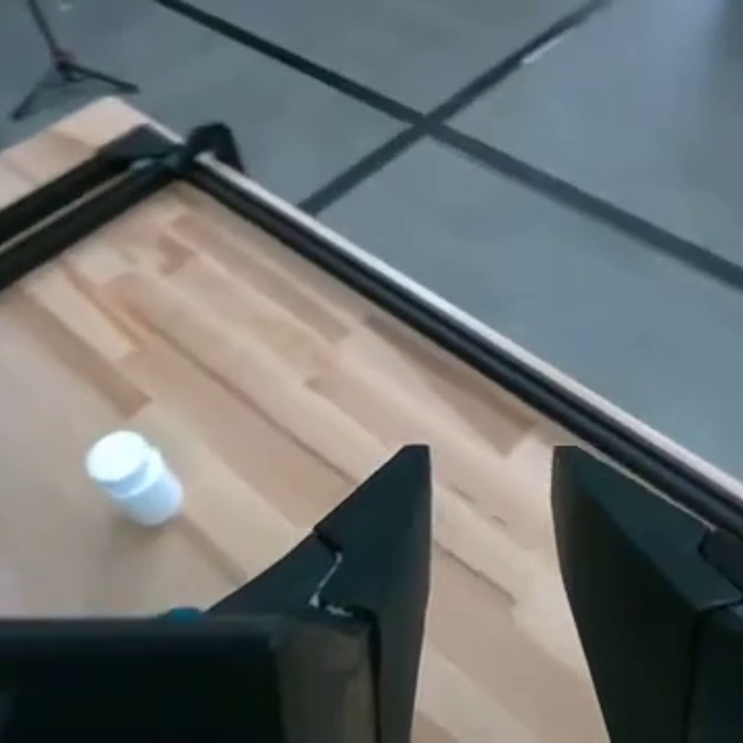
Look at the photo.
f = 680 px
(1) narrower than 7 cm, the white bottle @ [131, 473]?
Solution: yes
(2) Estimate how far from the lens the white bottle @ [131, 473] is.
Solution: Looks like 42.2 cm.
